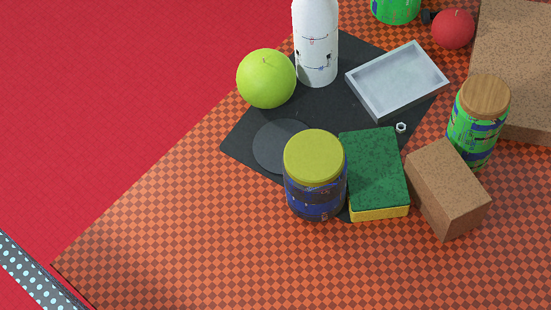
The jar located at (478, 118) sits 775 mm from the camera.
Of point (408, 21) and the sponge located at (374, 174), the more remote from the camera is point (408, 21).
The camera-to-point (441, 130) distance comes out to 926 mm.
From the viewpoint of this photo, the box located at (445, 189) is 801 mm away.
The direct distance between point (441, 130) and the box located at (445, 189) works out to 148 mm.
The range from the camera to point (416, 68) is 972 mm.
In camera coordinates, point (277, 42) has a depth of 2121 mm.
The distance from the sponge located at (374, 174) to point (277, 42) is 1325 mm.
